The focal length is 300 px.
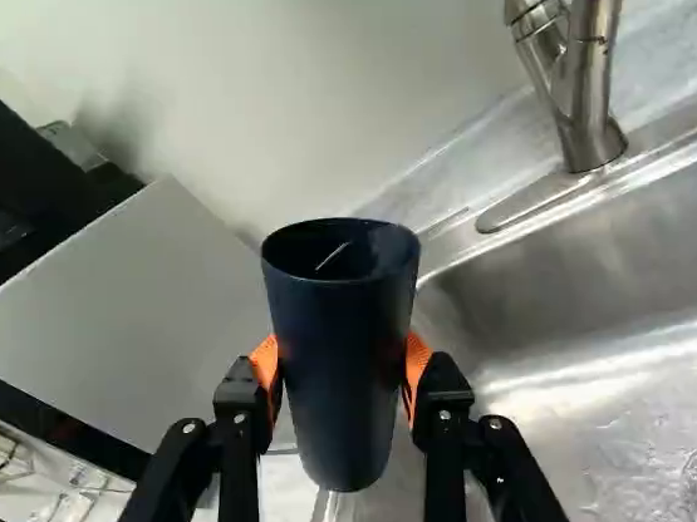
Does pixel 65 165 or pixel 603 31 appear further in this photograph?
pixel 65 165

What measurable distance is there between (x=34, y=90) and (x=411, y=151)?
2.155 feet

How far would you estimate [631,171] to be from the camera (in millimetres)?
294

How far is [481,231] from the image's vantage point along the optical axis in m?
0.385

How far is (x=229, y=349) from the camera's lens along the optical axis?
16.94 inches

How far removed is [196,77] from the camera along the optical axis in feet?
1.505

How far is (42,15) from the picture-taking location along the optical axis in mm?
447

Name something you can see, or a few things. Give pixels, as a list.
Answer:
- dark blue tapered cup (339, 351)

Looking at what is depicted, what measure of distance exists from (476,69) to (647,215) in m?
0.248

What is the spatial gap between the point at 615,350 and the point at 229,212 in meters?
0.627

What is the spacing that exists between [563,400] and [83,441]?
1.774 ft

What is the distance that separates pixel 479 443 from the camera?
0.366ft

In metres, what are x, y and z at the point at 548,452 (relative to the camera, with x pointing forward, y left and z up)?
(0.338, -0.235, -0.226)

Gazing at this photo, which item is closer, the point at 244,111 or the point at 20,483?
the point at 244,111

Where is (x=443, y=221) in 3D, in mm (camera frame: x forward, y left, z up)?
(469, -144, 59)

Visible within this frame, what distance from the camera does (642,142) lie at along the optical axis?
0.988 ft

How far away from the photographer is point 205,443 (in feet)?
0.360
